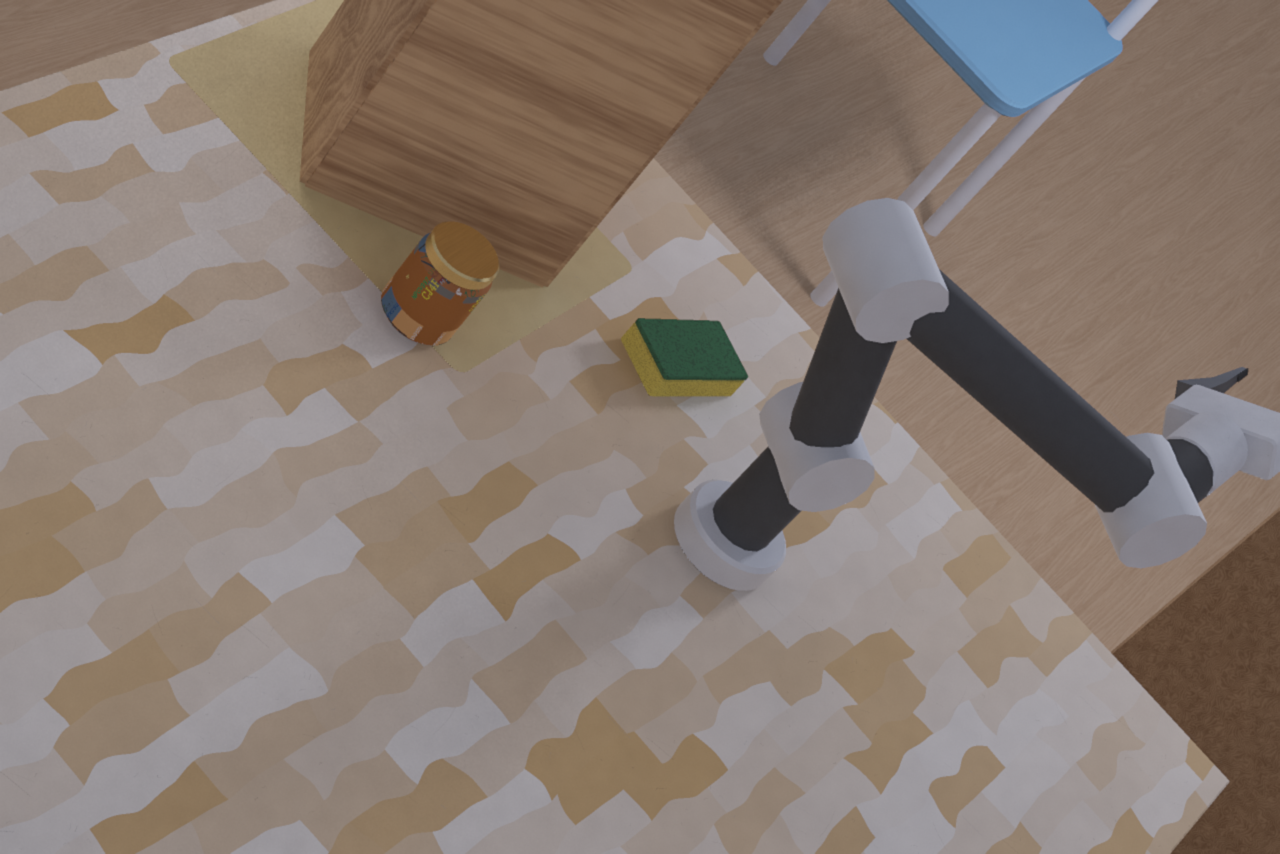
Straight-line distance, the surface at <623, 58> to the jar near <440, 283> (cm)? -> Approximately 26 cm.
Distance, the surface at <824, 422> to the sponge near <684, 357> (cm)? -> Estimated: 29 cm.
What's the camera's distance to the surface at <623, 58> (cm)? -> I'd say 245 cm.
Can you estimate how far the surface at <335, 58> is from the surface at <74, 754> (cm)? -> Somewhere around 83 cm.
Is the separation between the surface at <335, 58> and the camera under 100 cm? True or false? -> False
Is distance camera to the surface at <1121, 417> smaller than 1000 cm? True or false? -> True
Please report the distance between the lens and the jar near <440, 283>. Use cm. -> It's 244 cm away.
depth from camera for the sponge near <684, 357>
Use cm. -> It's 265 cm away.
